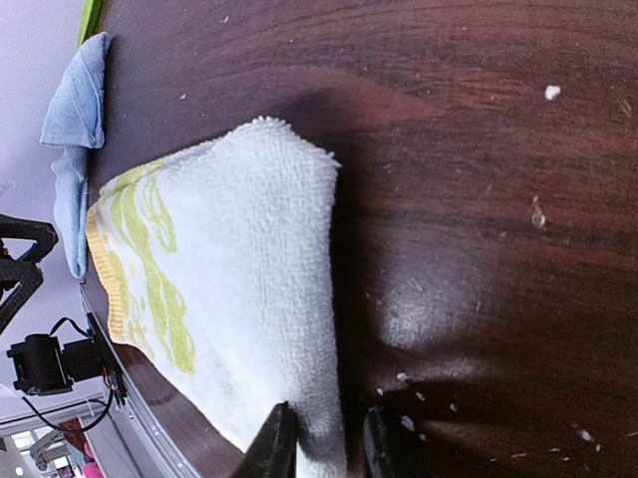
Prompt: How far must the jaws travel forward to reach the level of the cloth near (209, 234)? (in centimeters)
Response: 3.0 cm

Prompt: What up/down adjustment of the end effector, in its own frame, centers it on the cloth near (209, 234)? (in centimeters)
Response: 4.7 cm up

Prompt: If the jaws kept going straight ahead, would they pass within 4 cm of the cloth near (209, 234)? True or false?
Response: False

